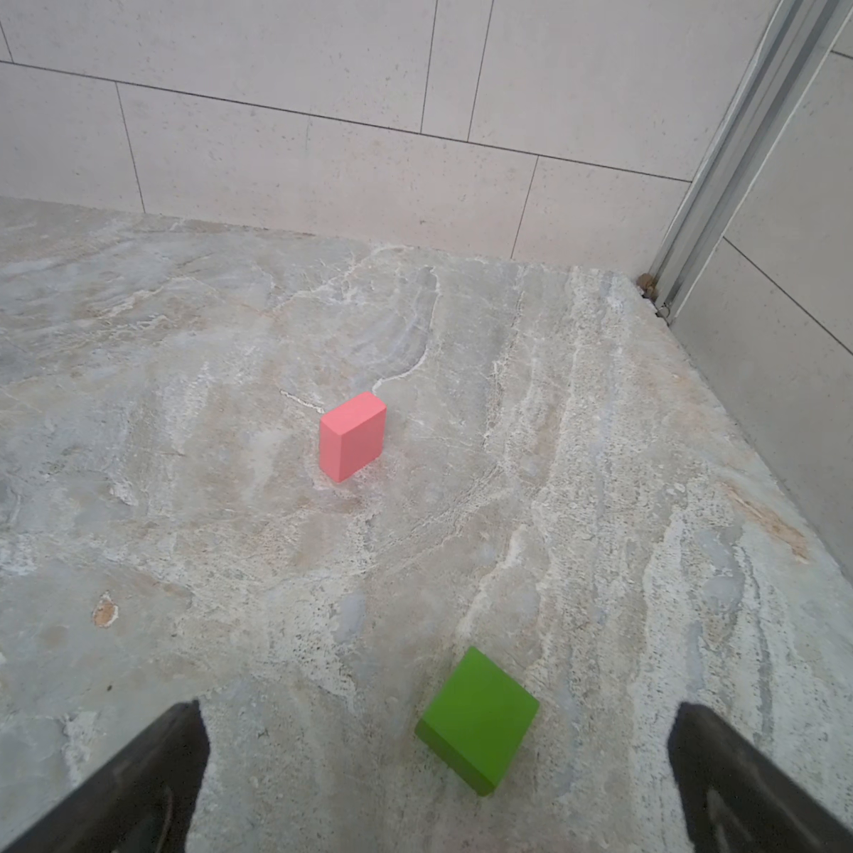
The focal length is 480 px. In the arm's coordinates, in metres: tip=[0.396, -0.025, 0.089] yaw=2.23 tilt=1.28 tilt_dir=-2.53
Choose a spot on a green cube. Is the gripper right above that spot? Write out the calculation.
Green cube: at (477, 719)
Going straight down, the gripper lands at: (387, 828)
Error right in the picture: about 0.026 m
Error up in the picture: about 0.025 m
Picture right, in the arm's axes = (cos(yaw), sin(yaw)) = (cos(2.23), sin(2.23)) = (-0.612, 0.790)
Picture up, in the arm's axes = (-sin(yaw), cos(yaw)) = (-0.790, -0.612)
Move = error right * picture right + error up * picture up = 0.026 * (-0.612, 0.790) + 0.025 * (-0.790, -0.612) = (-0.036, 0.005) m
Goal = tip + move = (0.396, -0.025) + (-0.036, 0.005) = (0.360, -0.020) m
Distance to move = sqrt((-0.036)^2 + 0.005^2) = 0.036 m
Lined up (within 0.02 m)? 0.036 >= 0.02, so no
